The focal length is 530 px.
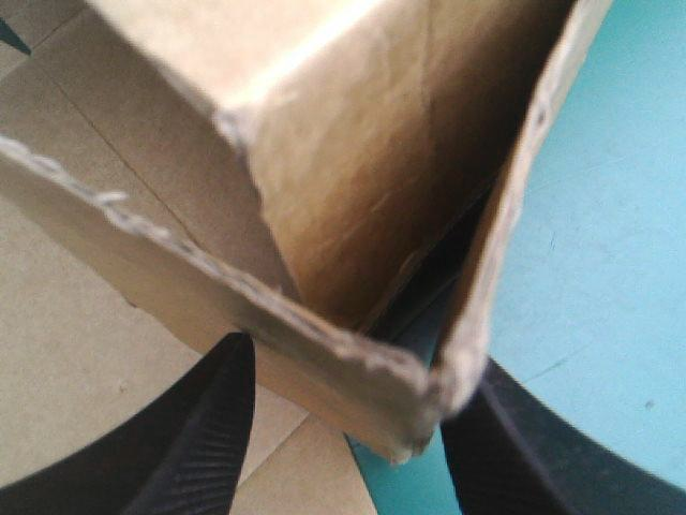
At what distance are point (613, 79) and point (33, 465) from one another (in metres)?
0.331

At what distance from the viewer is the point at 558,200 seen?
25.6 cm

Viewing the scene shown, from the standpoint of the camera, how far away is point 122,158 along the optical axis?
28.4 centimetres

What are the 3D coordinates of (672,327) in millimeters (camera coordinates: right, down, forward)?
(143, 41, 231)

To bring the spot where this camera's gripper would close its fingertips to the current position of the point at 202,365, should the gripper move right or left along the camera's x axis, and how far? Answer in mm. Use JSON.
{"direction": "left", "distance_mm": 28}

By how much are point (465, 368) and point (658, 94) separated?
0.775 ft

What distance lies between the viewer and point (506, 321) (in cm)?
23.8

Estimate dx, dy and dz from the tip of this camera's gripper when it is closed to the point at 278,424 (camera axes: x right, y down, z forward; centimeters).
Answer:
(-2.9, 5.1, 10.8)

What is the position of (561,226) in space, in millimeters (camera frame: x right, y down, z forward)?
(103, -3, 251)

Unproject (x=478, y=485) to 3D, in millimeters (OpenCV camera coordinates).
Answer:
(24, 44, 94)

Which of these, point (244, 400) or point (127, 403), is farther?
point (127, 403)

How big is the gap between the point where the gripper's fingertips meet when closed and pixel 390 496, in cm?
12.2

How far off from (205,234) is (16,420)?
117mm

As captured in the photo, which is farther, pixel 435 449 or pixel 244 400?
pixel 435 449

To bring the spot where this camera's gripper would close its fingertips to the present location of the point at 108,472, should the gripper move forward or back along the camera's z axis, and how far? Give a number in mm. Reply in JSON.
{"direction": "back", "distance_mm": 55}

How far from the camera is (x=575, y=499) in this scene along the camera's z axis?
63 mm

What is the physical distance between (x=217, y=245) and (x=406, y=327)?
101 millimetres

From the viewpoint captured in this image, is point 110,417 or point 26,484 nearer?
point 26,484

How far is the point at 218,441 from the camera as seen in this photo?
92 millimetres

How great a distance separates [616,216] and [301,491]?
18.8cm

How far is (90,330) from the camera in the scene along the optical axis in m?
0.253

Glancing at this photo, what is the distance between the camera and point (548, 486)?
2.59 inches

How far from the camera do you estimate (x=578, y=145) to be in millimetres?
265

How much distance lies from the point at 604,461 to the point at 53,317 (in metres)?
0.254

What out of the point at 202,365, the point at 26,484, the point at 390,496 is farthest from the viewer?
the point at 390,496

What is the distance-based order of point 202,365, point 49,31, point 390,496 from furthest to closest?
point 49,31, point 390,496, point 202,365

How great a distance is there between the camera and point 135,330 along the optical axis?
25.1cm
